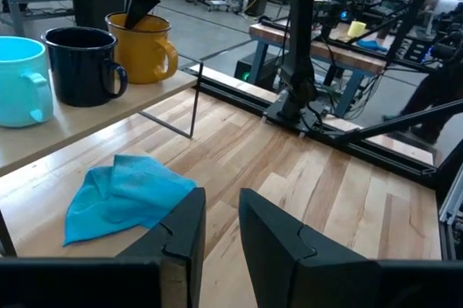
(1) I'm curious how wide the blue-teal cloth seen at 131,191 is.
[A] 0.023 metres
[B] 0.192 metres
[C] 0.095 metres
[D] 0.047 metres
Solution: B
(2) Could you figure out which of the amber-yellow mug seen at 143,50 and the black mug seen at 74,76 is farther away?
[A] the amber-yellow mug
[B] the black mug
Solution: A
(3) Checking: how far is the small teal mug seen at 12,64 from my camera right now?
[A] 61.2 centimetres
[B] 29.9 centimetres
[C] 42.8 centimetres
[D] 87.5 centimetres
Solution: B
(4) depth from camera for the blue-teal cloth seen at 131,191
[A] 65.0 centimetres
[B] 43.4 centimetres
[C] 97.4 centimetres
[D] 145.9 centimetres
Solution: B
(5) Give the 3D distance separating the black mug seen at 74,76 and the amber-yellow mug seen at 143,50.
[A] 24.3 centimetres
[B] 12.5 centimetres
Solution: B
